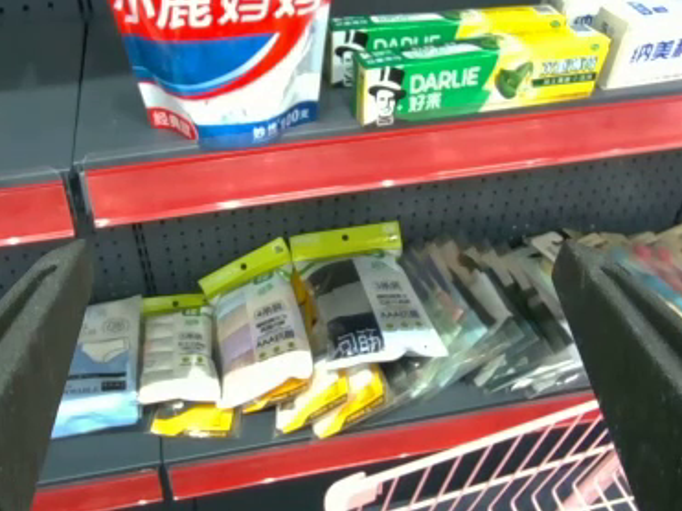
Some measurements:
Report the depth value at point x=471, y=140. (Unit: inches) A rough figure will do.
Somewhere near 19 inches.
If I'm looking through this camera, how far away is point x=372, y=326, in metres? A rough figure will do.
Close to 0.76 metres.
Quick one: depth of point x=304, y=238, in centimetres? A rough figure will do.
Maybe 88 centimetres.
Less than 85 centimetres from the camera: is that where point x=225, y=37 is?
Yes
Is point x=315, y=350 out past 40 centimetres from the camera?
Yes
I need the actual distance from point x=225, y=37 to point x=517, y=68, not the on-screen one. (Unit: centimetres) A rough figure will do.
approx 22 centimetres
